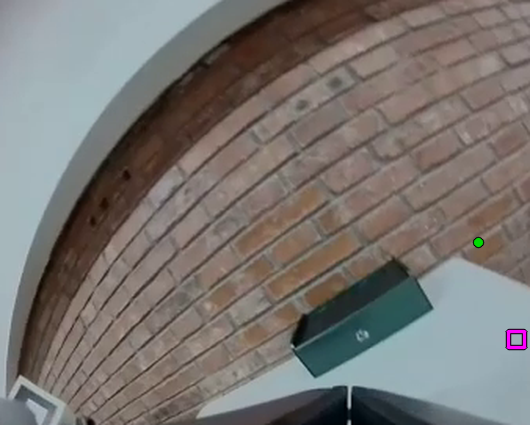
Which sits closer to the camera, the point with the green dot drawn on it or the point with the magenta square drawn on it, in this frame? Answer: the point with the magenta square drawn on it
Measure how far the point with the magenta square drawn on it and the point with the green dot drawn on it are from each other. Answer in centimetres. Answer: roughly 33.5 cm
